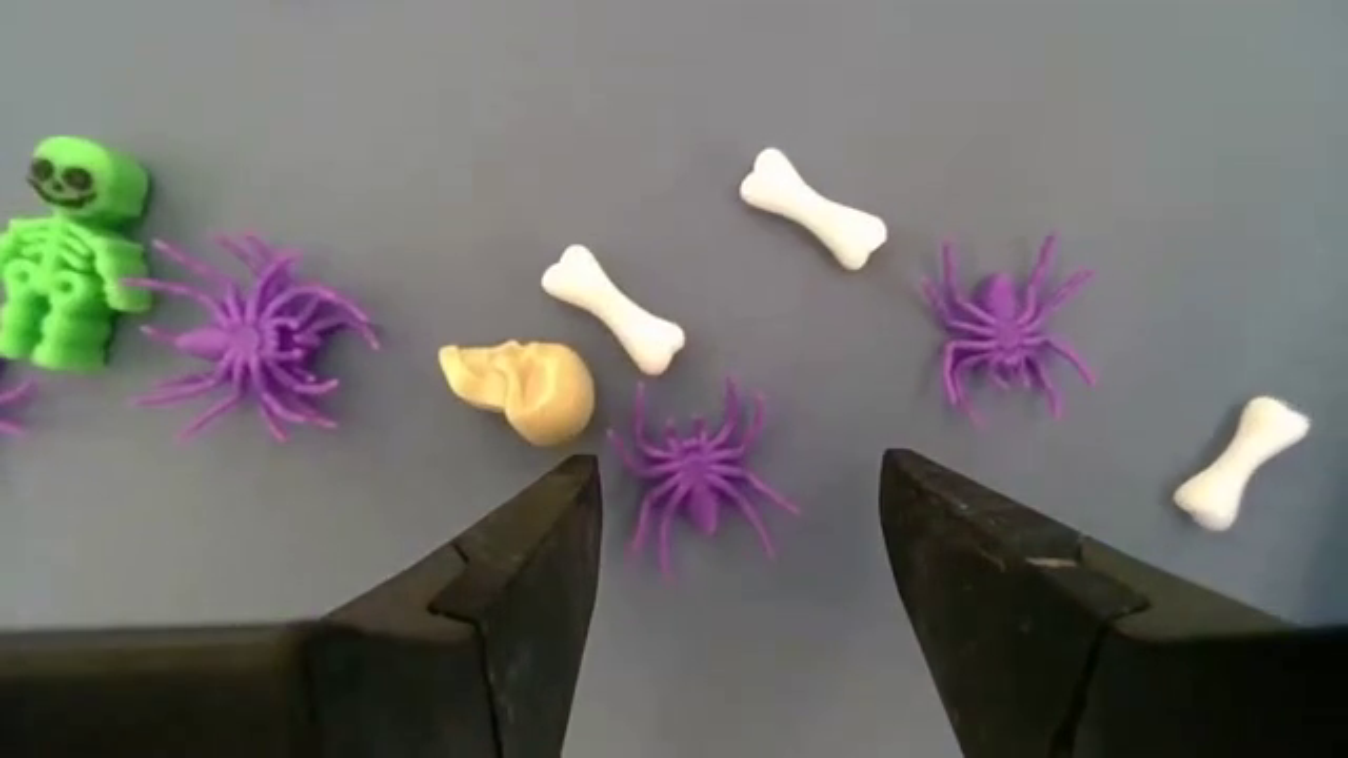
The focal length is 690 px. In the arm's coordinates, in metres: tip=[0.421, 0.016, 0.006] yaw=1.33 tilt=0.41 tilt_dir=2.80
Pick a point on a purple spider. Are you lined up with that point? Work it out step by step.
Purple spider: pixel (700, 472)
Spot straight below the gripper: (738, 488)
Gap right in the picture ≈ -0.007 m
Gap up in the picture ≈ 0.002 m
Picture right, in the arm's axes = (cos(yaw), sin(yaw)) = (cos(1.33), sin(1.33)) = (0.238, 0.971)
Picture up, in the arm's axes = (-sin(yaw), cos(yaw)) = (-0.971, 0.238)
Move = gap right * picture right + gap up * picture up = -0.007 * (0.238, 0.971) + 0.002 * (-0.971, 0.238) = (-0.004, -0.006) m
Target = tip + move = (0.421, 0.016) + (-0.004, -0.006) = (0.417, 0.010) m
Distance to move = sqrt((-0.004)^2 + (-0.006)^2) = 0.007 m
Lined up (within 0.02 m)? 0.007 < 0.02, so yes
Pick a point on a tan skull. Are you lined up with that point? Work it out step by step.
Tan skull: pixel (519, 394)
Spot straight below the gripper: (738, 488)
Gap right in the picture ≈ -0.035 m
Gap up in the picture ≈ 0.015 m
Picture right, in the arm's axes = (cos(yaw), sin(yaw)) = (cos(1.33), sin(1.33)) = (0.238, 0.971)
Picture up, in the arm's axes = (-sin(yaw), cos(yaw)) = (-0.971, 0.238)
Move = gap right * picture right + gap up * picture up = -0.035 * (0.238, 0.971) + 0.015 * (-0.971, 0.238) = (-0.023, -0.030) m
Target = tip + move = (0.421, 0.016) + (-0.023, -0.030) = (0.398, -0.014) m
Distance to move = sqrt((-0.023)^2 + (-0.030)^2) = 0.038 m
Lined up (within 0.02 m)? 0.038 >= 0.02, so no
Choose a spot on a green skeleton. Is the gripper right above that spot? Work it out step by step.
Green skeleton: pixel (68, 249)
Spot straight below the gripper: (738, 488)
Gap right in the picture ≈ -0.101 m
Gap up in the picture ≈ 0.036 m
Picture right, in the arm's axes = (cos(yaw), sin(yaw)) = (cos(1.33), sin(1.33)) = (0.238, 0.971)
Picture up, in the arm's axes = (-sin(yaw), cos(yaw)) = (-0.971, 0.238)
Move = gap right * picture right + gap up * picture up = -0.101 * (0.238, 0.971) + 0.036 * (-0.971, 0.238) = (-0.059, -0.090) m
Target = tip + move = (0.421, 0.016) + (-0.059, -0.090) = (0.362, -0.074) m
Distance to move = sqrt((-0.059)^2 + (-0.090)^2) = 0.108 m
Lined up (within 0.02 m)? 0.108 >= 0.02, so no
